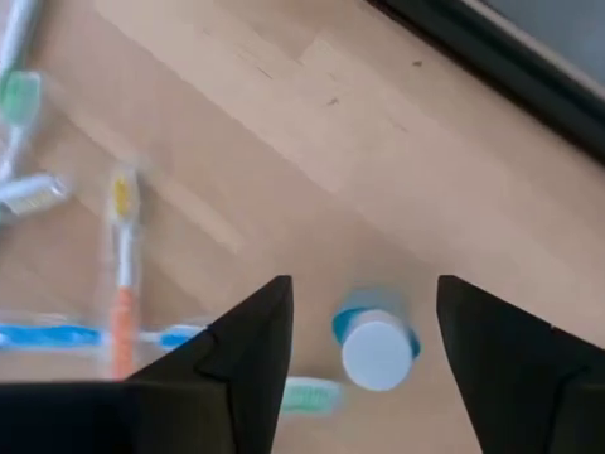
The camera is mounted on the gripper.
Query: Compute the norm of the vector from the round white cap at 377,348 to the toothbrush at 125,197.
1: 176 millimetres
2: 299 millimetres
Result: 1
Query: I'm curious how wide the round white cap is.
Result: 22 millimetres
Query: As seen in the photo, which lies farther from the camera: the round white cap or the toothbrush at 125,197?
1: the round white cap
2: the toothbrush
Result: 2
